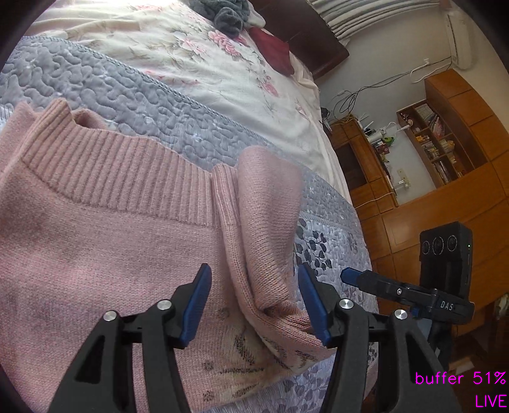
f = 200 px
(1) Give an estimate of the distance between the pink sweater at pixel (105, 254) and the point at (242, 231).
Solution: 0.116 m
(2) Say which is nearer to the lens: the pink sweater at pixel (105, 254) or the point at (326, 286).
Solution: the point at (326, 286)
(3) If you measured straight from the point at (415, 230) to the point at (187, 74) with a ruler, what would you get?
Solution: 1.778 m
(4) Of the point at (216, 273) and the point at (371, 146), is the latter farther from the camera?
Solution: yes
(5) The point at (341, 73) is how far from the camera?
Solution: 1.385 m
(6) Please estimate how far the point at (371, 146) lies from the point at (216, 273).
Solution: 2.068 m
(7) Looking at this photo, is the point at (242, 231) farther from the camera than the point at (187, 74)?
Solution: no
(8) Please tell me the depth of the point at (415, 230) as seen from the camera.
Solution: 1.220 m
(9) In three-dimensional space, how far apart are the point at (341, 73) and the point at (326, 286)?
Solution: 2.094 m
